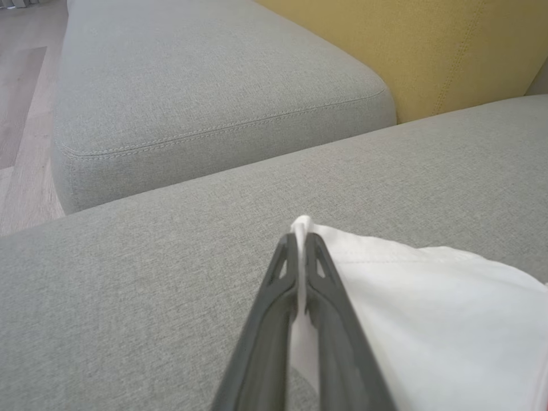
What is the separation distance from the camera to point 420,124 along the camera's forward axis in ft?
1.13

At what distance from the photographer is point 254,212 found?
0.718ft

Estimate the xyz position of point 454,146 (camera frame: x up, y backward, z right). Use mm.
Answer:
(63, -280, 191)

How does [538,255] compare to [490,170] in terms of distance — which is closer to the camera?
[538,255]

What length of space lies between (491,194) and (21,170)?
3.784 feet

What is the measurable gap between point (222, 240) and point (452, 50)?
489 millimetres

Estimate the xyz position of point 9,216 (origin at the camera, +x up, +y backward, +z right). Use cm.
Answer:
(-2.9, -75.5, -68.1)

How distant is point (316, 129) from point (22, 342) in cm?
40.1

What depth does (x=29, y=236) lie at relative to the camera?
0.747 ft

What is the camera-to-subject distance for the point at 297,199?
0.745 feet

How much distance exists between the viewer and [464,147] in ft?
0.91

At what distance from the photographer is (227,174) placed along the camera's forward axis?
283 millimetres

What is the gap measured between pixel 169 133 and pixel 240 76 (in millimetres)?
148

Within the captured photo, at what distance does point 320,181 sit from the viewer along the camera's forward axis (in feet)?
0.81

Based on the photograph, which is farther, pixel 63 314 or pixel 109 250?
pixel 109 250

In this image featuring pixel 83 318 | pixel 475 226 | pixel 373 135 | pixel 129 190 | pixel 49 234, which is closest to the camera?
pixel 83 318

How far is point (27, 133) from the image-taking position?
1019 millimetres

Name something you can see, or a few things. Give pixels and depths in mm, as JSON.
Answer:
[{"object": "yellow cushion", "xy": [420, 45], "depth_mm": 467}]
